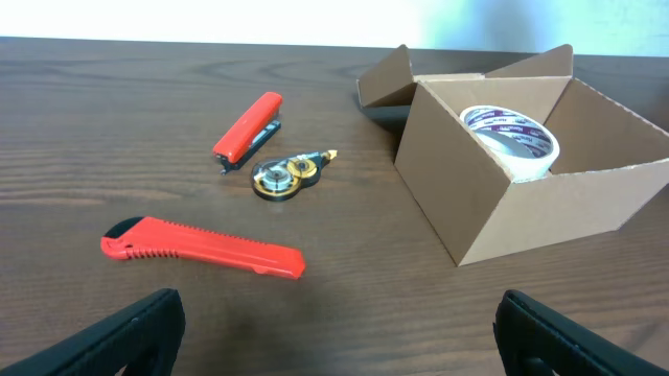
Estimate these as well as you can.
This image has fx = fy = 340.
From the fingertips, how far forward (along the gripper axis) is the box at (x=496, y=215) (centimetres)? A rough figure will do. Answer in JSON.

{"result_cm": 14}

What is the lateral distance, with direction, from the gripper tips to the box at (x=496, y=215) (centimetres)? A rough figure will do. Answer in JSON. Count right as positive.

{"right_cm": 11}

